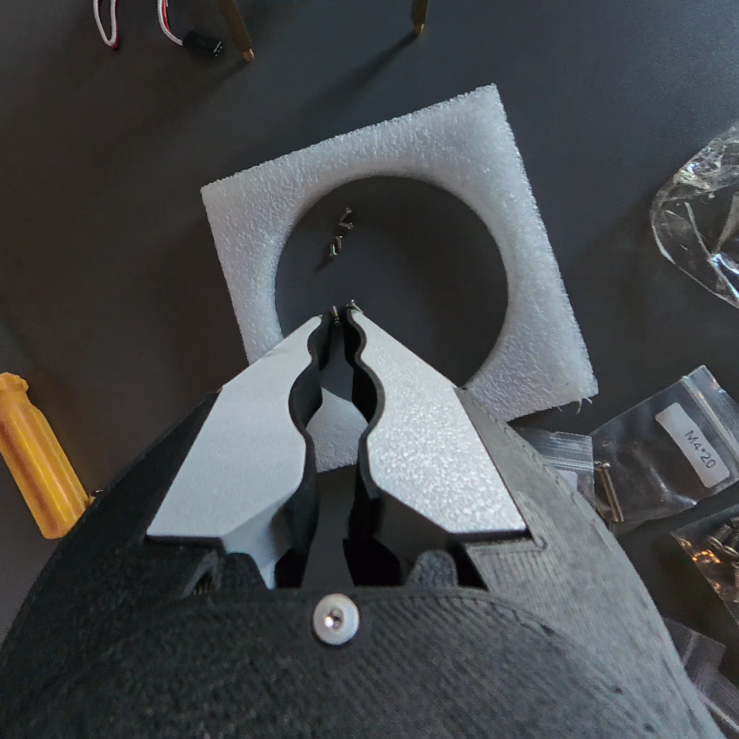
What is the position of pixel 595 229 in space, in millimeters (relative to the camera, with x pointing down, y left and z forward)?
(-54, -86, 152)

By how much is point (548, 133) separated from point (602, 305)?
0.070 meters

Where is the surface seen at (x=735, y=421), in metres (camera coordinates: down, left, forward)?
(0.018, -0.131, 0.151)

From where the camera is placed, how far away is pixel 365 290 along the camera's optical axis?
6.06 inches

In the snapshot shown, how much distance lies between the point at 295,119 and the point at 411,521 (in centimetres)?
16.0

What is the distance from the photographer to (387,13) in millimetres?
152

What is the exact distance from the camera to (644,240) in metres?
0.152

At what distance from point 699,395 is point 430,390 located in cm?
11.8

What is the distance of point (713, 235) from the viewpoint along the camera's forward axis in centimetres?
15.0

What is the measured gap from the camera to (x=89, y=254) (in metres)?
0.155

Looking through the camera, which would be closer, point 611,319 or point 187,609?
point 187,609

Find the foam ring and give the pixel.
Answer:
(380, 149)

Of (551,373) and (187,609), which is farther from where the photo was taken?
(551,373)

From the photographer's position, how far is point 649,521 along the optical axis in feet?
0.502

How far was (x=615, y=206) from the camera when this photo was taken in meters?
0.152

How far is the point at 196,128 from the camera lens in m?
0.154

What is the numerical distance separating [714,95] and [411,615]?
208 millimetres
